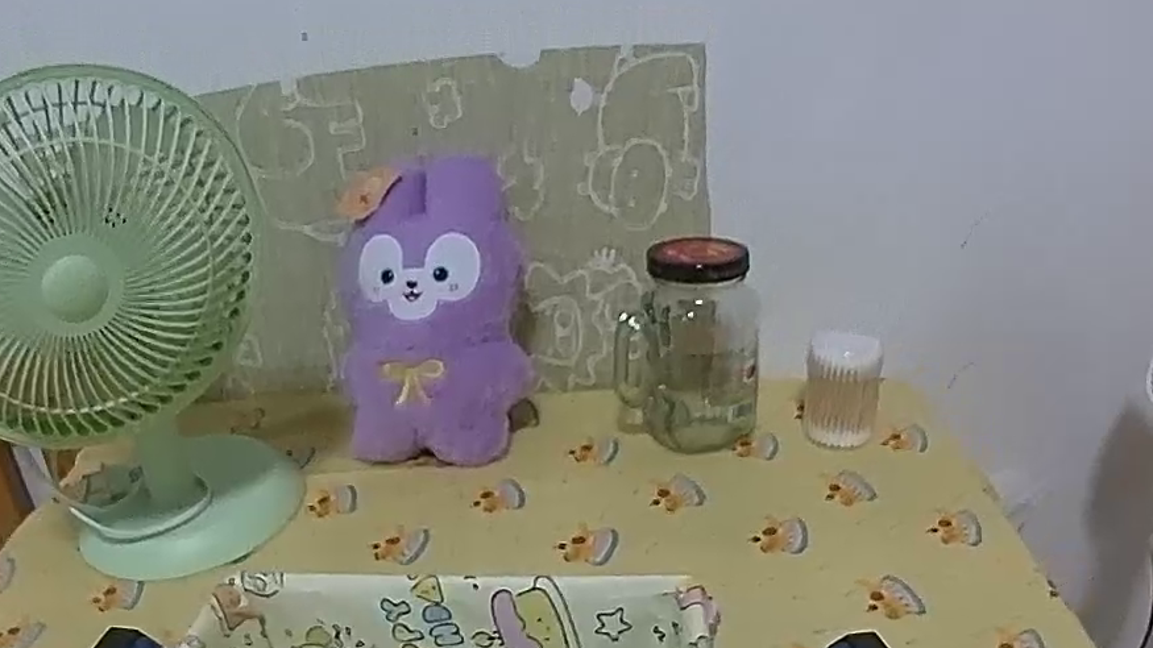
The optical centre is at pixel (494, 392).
**Output the position of the purple plush rabbit relative to the camera: x, y, z in mm, axes x forward, y left, z up.**
(558, 39, 29)

**Please state where the mint-green desk fan is relative to the camera as three numbers (x, y, z) in mm, using axes x forward, y left, z up.**
(359, 209, 81)

